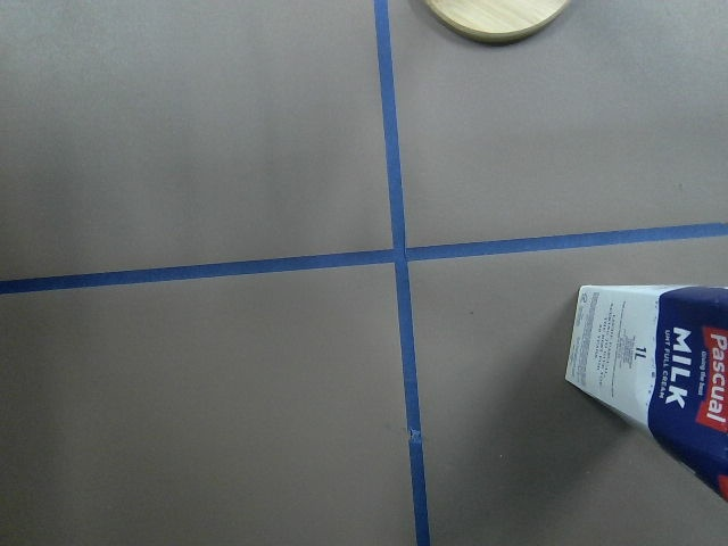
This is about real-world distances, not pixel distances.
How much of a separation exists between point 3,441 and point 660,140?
21.23 inches

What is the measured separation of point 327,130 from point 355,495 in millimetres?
272

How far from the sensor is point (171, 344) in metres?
0.40

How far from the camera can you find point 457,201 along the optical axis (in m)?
0.39

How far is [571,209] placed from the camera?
38.4 cm

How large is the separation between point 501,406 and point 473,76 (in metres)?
0.24

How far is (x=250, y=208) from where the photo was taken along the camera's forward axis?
1.286 feet

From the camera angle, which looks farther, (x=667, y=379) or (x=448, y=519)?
(x=448, y=519)

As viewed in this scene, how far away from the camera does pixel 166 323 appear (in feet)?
1.30

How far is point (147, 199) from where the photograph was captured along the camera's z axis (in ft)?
1.29

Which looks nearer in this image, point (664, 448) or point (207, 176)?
point (664, 448)

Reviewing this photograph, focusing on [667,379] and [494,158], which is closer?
[667,379]

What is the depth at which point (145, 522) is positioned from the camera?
402mm

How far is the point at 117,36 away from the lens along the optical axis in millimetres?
392

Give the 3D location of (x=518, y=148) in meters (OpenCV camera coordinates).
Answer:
(0.111, -0.093, 0.384)

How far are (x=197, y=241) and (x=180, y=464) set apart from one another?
0.17 m

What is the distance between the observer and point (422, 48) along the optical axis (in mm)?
384

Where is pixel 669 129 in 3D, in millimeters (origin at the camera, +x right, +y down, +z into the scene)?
(219, -106, 379)

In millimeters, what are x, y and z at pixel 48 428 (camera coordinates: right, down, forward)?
(-241, 116, 402)

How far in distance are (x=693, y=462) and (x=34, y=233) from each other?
0.45m

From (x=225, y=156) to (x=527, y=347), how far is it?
0.862 feet
